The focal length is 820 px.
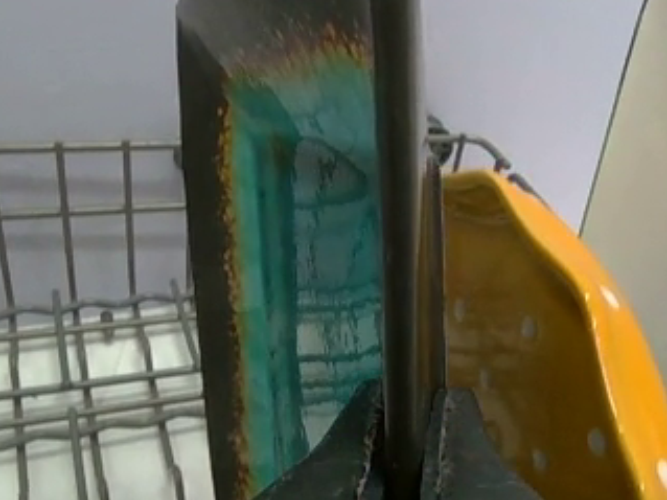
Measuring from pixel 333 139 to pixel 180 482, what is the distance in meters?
0.246

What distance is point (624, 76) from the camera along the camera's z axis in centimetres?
30.7

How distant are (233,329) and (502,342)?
7.4cm

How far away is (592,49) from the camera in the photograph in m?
0.477

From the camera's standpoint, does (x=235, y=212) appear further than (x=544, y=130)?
No

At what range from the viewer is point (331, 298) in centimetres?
16.8

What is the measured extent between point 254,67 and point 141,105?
246mm

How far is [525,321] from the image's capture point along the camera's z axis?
0.211 m

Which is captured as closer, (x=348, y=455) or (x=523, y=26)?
(x=348, y=455)

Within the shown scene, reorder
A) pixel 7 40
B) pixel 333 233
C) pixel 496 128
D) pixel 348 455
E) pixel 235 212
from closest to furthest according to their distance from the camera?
pixel 348 455 < pixel 333 233 < pixel 235 212 < pixel 7 40 < pixel 496 128

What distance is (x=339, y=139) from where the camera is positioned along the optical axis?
143 millimetres

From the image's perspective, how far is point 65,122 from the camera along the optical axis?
1.316ft

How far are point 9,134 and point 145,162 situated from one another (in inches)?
2.37

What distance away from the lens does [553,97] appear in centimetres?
48.9

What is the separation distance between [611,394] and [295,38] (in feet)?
0.320

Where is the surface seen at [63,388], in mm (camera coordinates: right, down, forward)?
(-121, 63, 389)

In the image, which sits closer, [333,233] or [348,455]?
[348,455]

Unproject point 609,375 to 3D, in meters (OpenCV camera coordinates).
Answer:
(0.060, 0.027, 0.173)

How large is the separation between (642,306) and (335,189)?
0.606ft

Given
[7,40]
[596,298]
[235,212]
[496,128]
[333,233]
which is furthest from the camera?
[496,128]

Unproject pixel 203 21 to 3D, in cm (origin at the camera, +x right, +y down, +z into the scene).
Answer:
(-2.9, -5.3, 20.2)

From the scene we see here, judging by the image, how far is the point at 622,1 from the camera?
0.465 metres

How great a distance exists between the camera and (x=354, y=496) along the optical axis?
0.090 m
